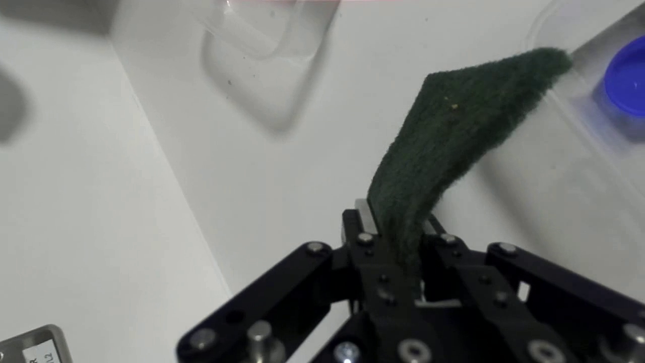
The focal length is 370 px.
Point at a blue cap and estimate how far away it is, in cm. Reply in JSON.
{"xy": [626, 69], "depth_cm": 19.3}
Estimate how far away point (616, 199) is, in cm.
21.2
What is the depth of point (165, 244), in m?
0.458
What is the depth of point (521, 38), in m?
0.234
